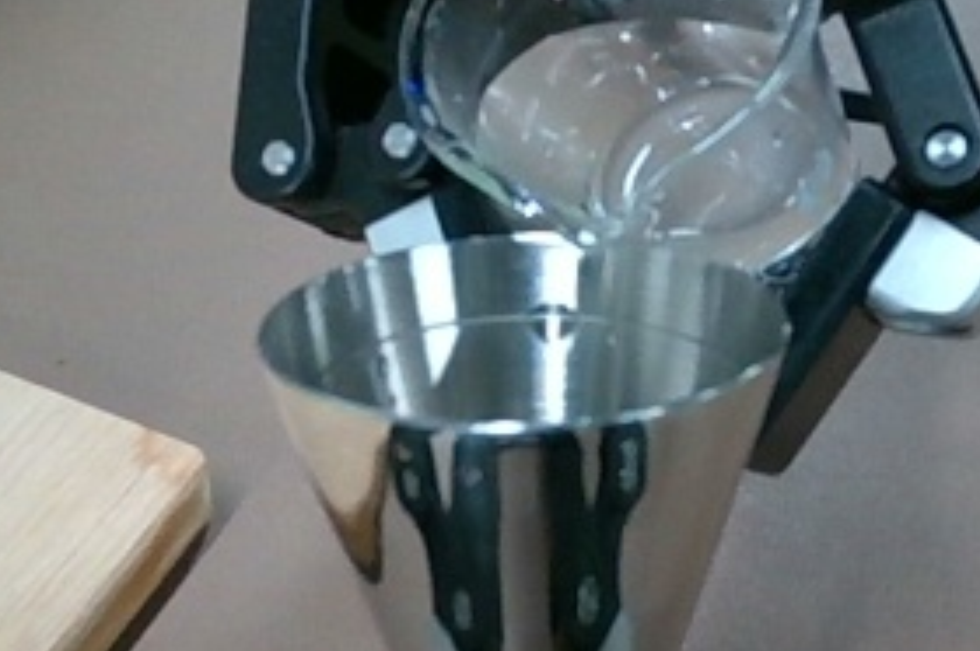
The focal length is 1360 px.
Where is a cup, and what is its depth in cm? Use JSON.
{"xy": [610, 64], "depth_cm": 16.9}
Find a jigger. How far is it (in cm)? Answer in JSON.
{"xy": [495, 390], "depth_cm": 14.3}
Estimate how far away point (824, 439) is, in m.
0.32
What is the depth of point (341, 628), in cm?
25.9
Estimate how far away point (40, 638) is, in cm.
22.8
